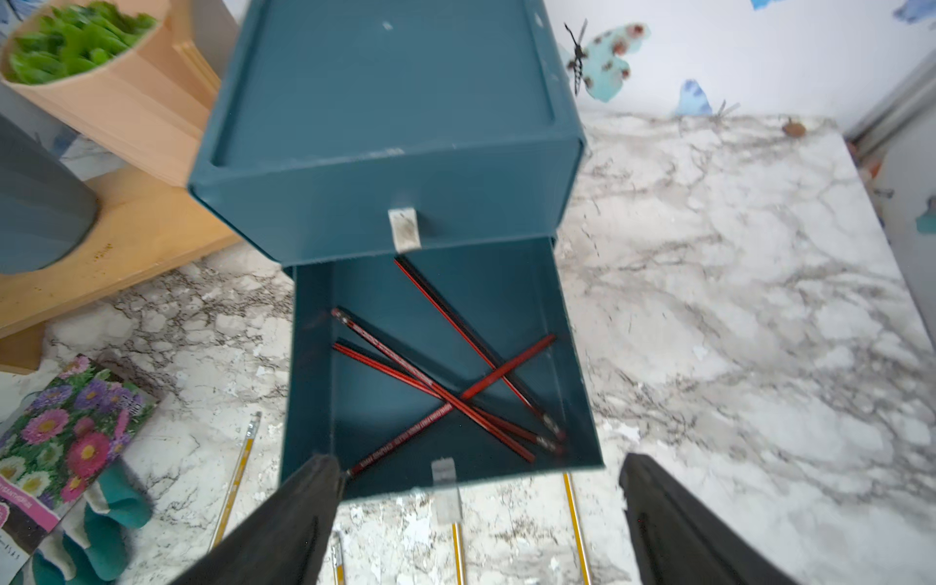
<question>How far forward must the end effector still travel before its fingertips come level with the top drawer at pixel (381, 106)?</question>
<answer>That'd be 122 millimetres.</answer>
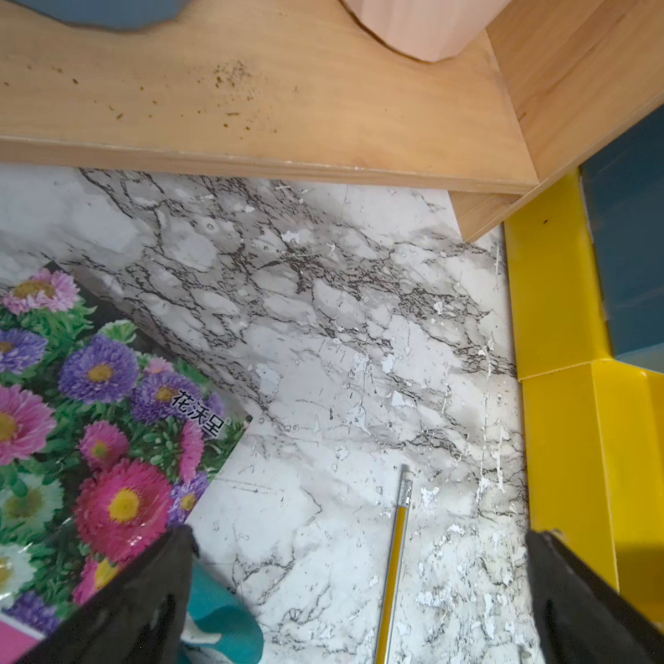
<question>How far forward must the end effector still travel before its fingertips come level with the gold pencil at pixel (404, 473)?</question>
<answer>That'd be 112 millimetres.</answer>
